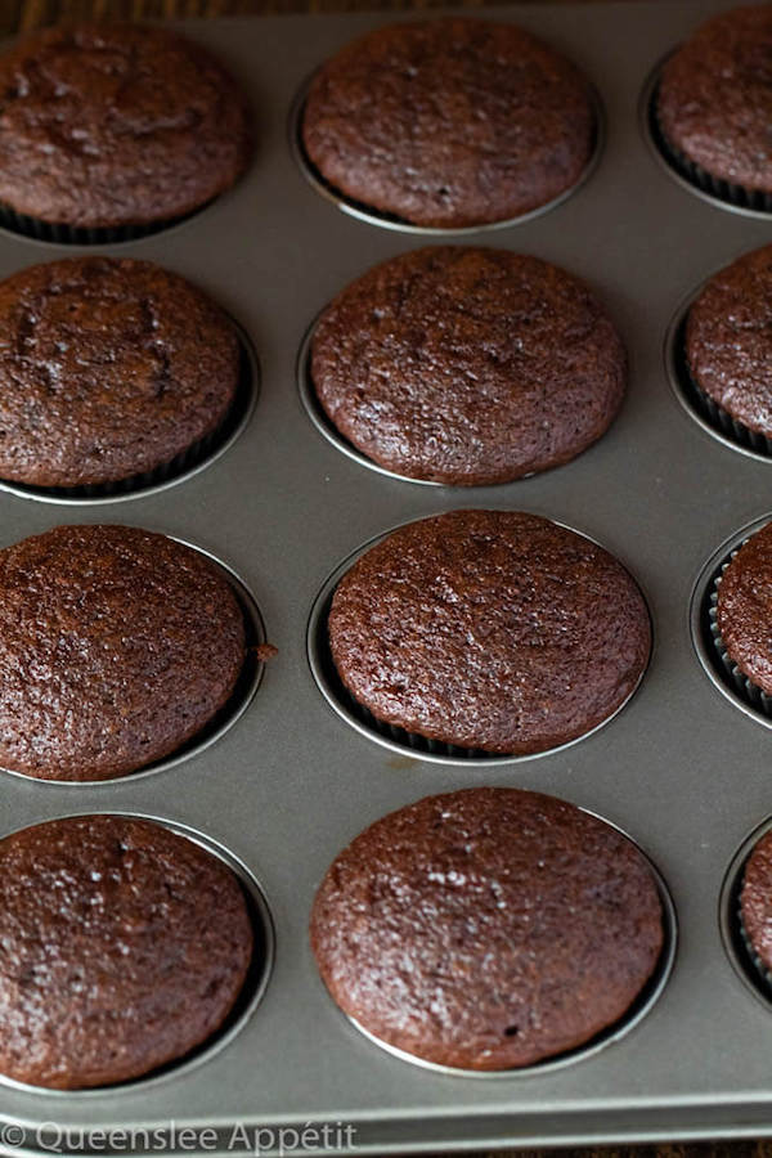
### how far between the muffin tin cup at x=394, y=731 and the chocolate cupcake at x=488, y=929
5.6 centimetres

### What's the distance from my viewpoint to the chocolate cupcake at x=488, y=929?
41.7 centimetres

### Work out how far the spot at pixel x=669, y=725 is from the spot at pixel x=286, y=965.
9.2 centimetres

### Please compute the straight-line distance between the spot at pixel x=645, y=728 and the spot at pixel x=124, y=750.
10.4 centimetres

